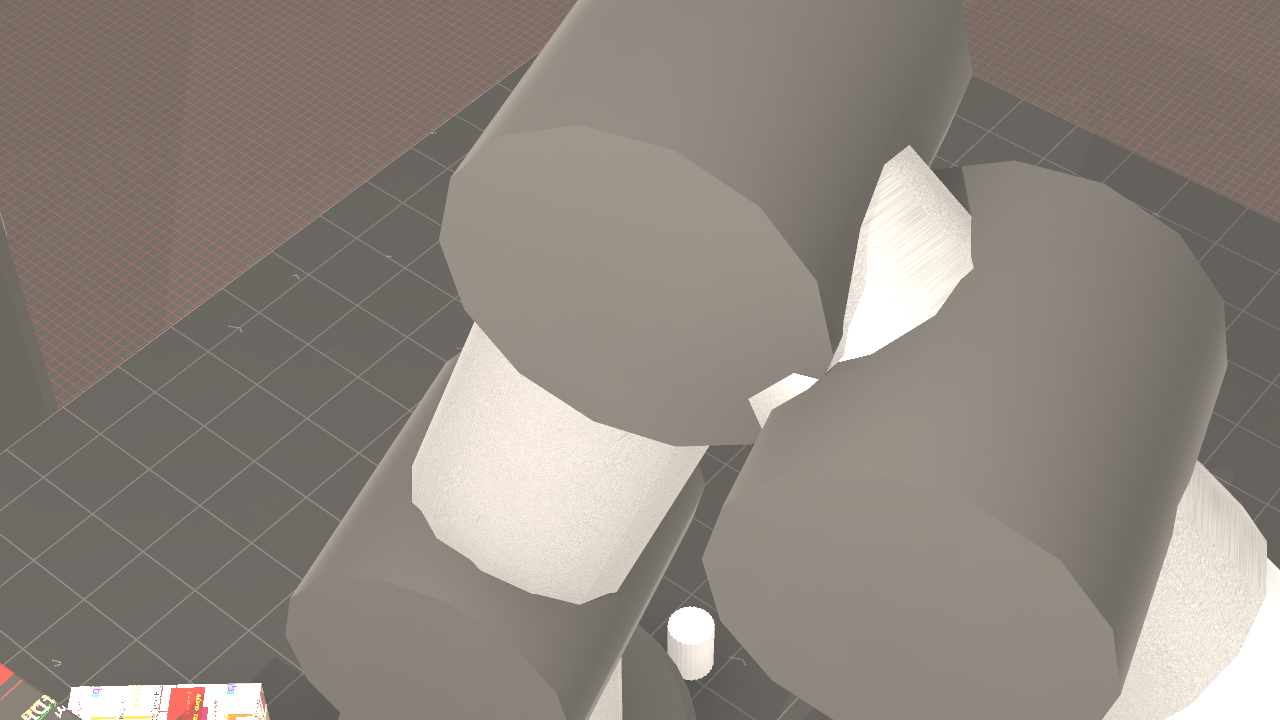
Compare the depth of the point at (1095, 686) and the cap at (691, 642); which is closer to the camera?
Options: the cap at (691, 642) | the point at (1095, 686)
the point at (1095, 686)
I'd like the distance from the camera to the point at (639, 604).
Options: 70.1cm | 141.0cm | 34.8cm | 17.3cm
70.1cm
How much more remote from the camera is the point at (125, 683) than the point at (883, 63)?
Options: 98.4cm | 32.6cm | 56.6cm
32.6cm
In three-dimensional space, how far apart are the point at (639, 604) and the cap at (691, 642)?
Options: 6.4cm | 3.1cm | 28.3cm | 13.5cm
13.5cm
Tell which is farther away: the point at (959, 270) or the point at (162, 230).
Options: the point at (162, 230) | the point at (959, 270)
the point at (162, 230)
